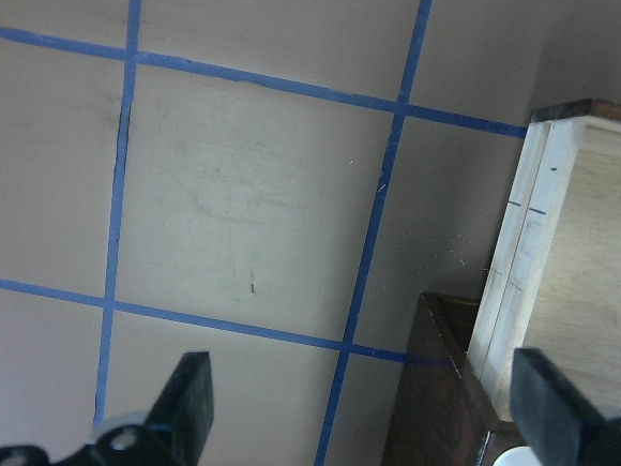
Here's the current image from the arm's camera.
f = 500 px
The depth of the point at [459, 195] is 17.8 inches.
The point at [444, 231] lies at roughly 18.2 inches from the camera.
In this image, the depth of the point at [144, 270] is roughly 19.1 inches.
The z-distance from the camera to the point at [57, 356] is 20.2 inches.
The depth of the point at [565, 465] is 4.2 inches.
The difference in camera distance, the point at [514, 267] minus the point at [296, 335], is -7.0 inches.
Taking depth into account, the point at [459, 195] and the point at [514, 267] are 5.7 inches apart.
